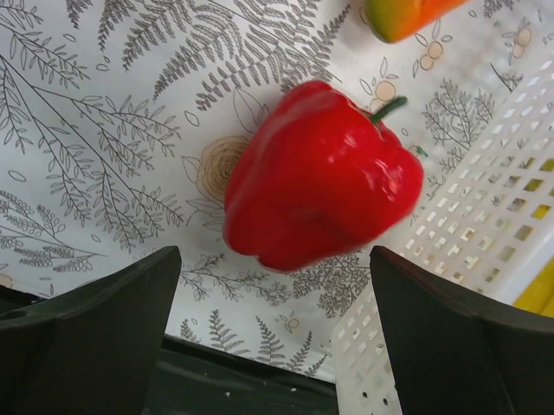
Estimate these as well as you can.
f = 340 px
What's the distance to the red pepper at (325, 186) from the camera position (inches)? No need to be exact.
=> Roughly 5 in.
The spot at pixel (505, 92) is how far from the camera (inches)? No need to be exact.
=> Roughly 8 in.
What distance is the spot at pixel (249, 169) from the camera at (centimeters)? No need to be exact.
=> Roughly 15 cm.
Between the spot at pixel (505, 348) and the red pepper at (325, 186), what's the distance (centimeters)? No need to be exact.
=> Roughly 8 cm.
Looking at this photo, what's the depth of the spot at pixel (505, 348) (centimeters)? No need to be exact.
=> Roughly 6 cm.
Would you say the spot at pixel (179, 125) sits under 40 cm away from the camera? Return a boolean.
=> True
